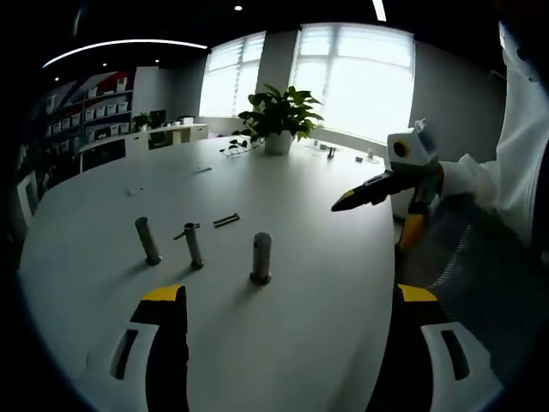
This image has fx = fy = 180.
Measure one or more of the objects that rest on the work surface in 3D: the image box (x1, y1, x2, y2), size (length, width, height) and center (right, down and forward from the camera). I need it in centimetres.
metal cylindrical pin: [250, 233, 272, 285]; [2.1, 1.6, 6.6]; [-1.5, 6.4, 19.9] cm

